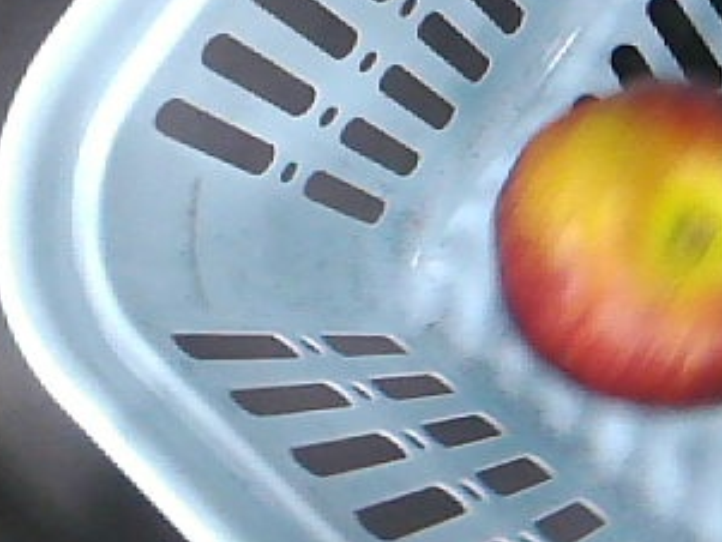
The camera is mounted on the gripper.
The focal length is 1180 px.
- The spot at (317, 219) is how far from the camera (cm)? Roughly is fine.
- Looks like 32cm.
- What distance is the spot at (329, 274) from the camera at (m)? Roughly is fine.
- It's roughly 0.29m from the lens.
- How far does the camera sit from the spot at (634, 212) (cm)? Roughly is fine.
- 26cm, roughly.
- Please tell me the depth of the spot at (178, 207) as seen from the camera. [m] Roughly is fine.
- Approximately 0.25m.
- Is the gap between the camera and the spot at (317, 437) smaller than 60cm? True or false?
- True.
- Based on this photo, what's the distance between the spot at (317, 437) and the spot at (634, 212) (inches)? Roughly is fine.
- Looks like 3in.
